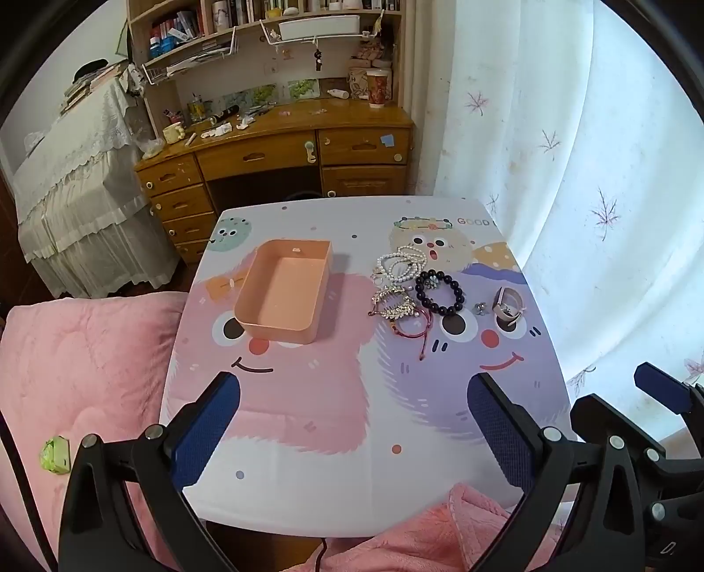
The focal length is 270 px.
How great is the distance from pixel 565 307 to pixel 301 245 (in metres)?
0.472

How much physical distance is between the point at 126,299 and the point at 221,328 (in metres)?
0.523

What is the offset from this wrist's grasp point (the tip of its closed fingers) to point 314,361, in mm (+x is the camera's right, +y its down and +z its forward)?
(-53, 57, 255)

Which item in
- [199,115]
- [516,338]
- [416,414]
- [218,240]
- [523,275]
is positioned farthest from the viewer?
[199,115]

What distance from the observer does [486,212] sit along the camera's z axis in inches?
23.07

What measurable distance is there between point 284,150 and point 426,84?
561 millimetres

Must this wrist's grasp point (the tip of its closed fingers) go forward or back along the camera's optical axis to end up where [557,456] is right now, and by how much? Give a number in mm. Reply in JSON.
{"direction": "back", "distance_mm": 80}

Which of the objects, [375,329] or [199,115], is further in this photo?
[199,115]

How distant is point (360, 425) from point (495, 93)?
705 mm

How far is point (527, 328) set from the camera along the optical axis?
0.400 metres

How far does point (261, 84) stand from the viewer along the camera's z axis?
1019 mm

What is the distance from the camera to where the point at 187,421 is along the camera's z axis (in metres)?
0.071

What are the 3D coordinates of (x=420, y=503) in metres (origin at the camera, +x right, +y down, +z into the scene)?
(0.089, 0.260, 0.263)

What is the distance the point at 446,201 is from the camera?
61.0 cm

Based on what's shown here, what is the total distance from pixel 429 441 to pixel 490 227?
0.480 metres

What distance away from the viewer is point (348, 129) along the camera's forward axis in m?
0.819

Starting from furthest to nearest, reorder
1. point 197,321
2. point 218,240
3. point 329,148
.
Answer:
1. point 329,148
2. point 218,240
3. point 197,321

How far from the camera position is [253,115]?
925mm

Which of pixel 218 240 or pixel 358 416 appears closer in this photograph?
pixel 358 416

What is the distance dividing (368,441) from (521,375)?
257mm

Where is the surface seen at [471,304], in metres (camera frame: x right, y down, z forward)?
(0.207, 0.011, 0.434)

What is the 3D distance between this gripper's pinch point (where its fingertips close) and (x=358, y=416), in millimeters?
240

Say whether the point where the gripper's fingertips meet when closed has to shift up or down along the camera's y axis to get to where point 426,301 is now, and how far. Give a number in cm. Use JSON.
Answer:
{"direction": "up", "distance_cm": 3.0}

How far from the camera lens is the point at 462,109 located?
1.576 ft

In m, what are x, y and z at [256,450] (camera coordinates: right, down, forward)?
(-0.127, 0.205, 0.309)

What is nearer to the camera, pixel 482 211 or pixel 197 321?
pixel 197 321

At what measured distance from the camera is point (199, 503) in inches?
9.99
